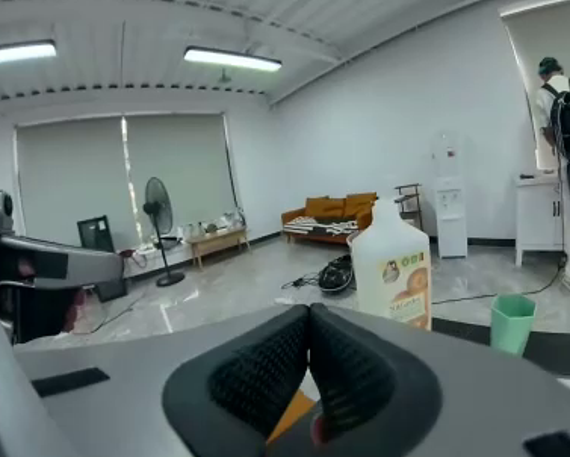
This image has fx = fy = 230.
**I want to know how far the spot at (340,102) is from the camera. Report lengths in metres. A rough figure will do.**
about 3.4 metres

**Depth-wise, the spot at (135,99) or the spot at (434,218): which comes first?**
the spot at (434,218)

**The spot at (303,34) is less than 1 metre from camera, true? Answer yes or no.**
no

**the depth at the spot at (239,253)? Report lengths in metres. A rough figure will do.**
about 4.4 metres

